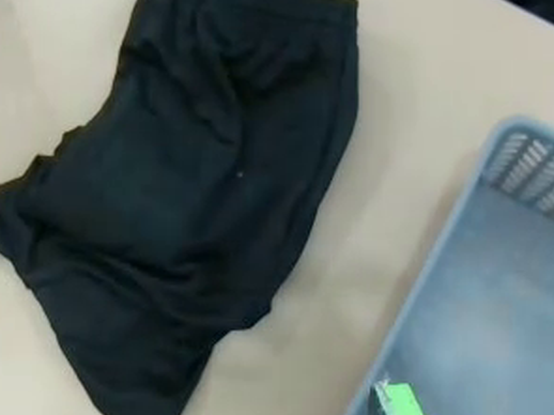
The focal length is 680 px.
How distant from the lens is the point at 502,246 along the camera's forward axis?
50.7 cm

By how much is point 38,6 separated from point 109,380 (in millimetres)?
339

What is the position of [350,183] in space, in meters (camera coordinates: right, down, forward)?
(0.057, -0.019, 0.529)

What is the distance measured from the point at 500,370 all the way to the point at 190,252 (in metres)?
0.248

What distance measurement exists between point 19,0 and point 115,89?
15.1 cm

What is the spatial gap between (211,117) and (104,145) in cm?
8.5

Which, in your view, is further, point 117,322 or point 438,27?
point 438,27

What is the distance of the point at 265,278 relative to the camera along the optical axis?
0.492m

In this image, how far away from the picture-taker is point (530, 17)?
54.6cm

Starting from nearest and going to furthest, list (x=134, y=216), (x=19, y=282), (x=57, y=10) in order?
(x=134, y=216) < (x=19, y=282) < (x=57, y=10)

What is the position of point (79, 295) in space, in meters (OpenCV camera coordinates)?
(-0.148, 0.066, 0.498)

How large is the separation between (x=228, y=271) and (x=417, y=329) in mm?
148

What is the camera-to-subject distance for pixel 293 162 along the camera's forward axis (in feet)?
1.665

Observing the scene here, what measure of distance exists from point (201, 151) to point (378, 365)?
0.717 feet

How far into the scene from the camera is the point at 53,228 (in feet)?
1.633

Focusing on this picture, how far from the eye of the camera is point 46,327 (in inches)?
20.49

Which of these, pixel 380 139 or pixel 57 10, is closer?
pixel 380 139

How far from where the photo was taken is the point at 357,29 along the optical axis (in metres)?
0.505

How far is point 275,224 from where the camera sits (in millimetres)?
501

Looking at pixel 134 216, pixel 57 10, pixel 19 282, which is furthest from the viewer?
pixel 57 10

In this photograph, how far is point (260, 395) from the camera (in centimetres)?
50.1

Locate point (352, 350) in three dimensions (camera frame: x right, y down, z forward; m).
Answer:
(0.057, 0.106, 0.504)

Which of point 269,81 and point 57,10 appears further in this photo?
point 57,10
